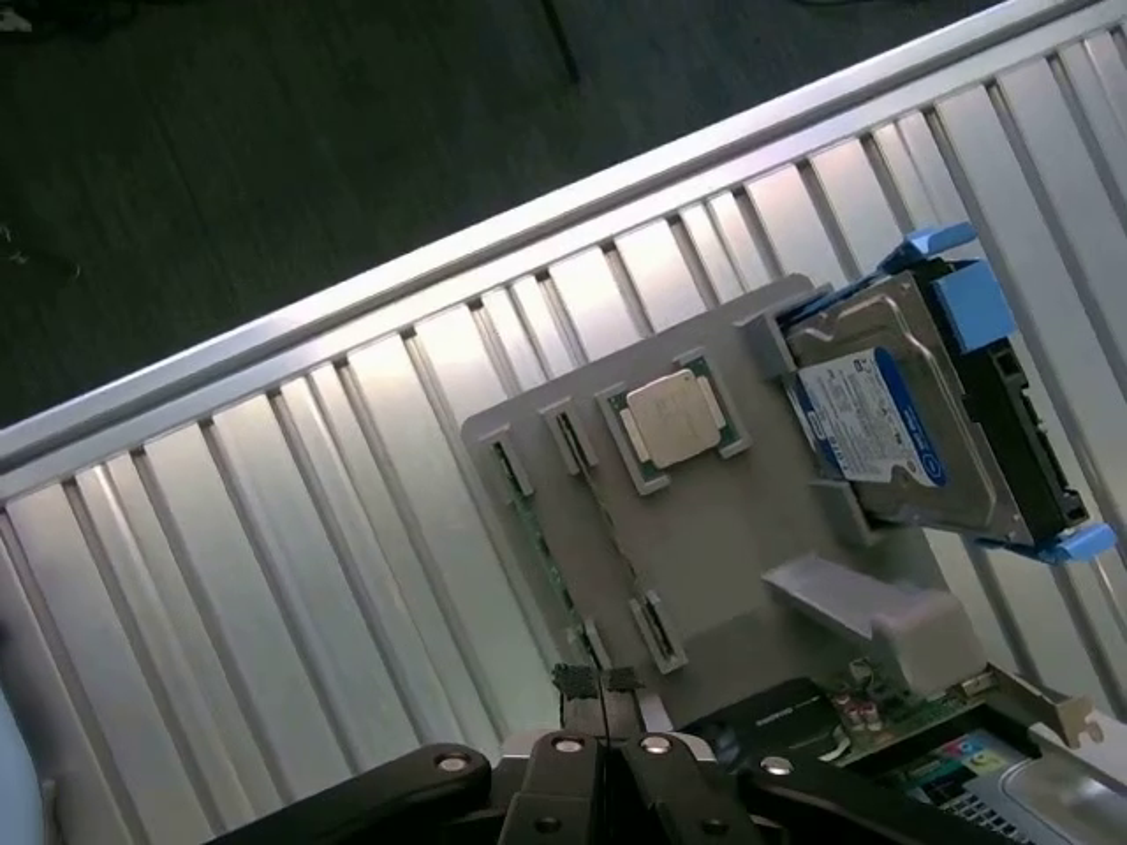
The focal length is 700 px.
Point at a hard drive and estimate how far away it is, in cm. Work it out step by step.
Position in the image: (918, 414)
Endpoints: (872, 284), (969, 533)
Apparent span = √((969 - 872)² + (533 - 284)²) = 267 px
Real span ≈ 10.0 cm
Depth = focal length · real span / apparent span = 700 · 10.0 / 267 = 26.2 cm
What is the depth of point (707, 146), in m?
0.387
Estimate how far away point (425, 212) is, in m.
1.254
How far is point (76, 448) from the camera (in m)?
0.371
